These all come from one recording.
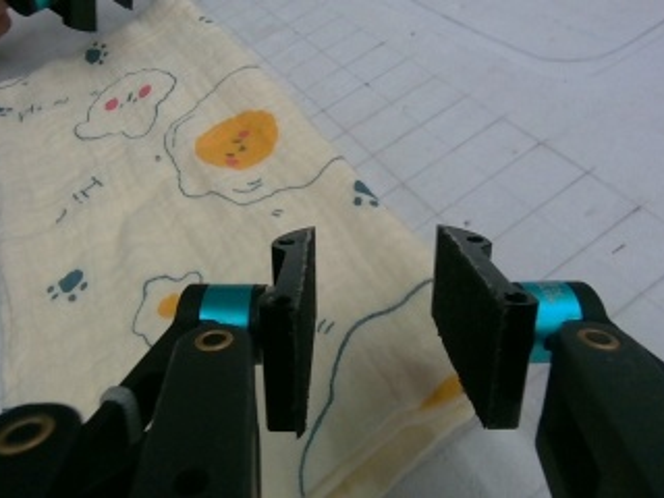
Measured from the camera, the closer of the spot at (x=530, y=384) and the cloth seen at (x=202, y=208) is the spot at (x=530, y=384).
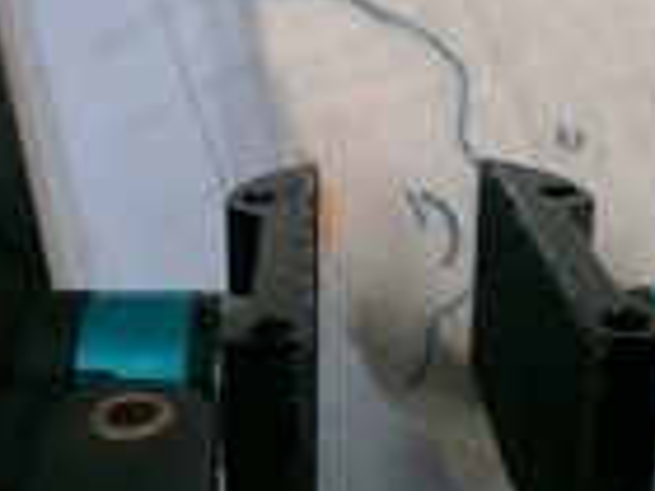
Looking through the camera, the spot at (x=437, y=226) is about 134 mm away.
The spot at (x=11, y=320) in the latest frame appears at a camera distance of 278 mm.
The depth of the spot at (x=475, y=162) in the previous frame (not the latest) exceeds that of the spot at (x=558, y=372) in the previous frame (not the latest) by 99 mm.
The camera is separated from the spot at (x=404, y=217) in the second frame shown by 136 mm.
